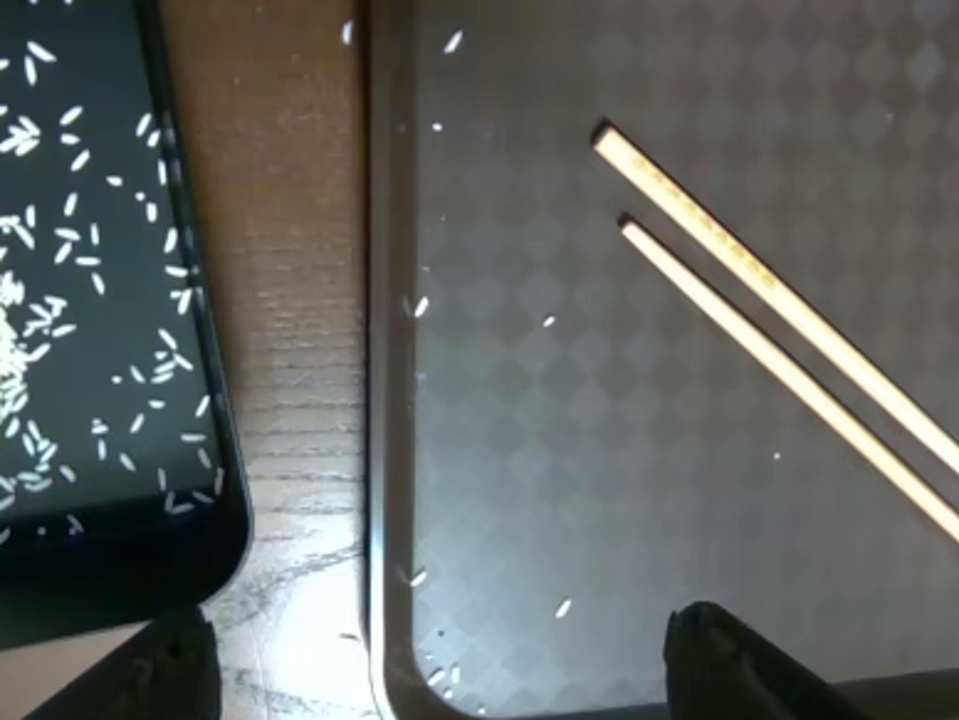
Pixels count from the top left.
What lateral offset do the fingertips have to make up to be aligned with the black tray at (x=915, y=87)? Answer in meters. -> 0.15 meters right
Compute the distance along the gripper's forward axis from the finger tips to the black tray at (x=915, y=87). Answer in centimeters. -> 20 centimeters
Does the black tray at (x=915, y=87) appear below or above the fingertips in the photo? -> above
